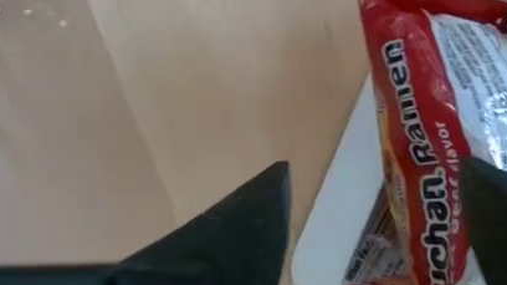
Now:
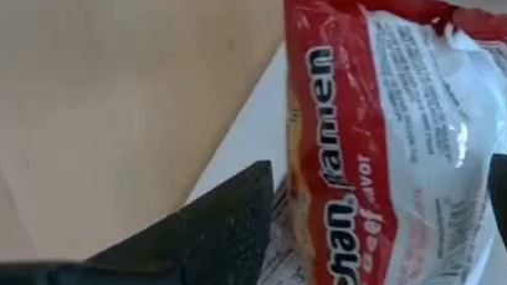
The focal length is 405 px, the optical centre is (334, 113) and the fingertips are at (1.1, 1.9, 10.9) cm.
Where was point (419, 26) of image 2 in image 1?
[480, 24]
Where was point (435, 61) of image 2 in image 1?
[496, 47]
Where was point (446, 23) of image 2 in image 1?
out of view
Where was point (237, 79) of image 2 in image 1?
[337, 116]
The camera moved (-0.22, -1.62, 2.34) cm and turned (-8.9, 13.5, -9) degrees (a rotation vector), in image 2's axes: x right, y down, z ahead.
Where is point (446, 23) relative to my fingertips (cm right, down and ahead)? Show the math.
Same point in image 1: out of view, so can't triangulate
Depth by eye ≈ 10.5 cm
Right of the camera = (x − centre x) × depth ÷ focal length = (446 − 334) × 10.5 ÷ 405 = 2.9 cm
Down from the camera = (y − centre y) × depth ÷ focal length = (23 − 113) × 10.5 ÷ 405 = -2.3 cm
From the fingertips = (right, down, depth) − fingertips = (2.9, -2.3, 10.5) − (1.1, 1.9, 10.9) = (1.8, -4.2, -0.4) cm
Between the fingers? no
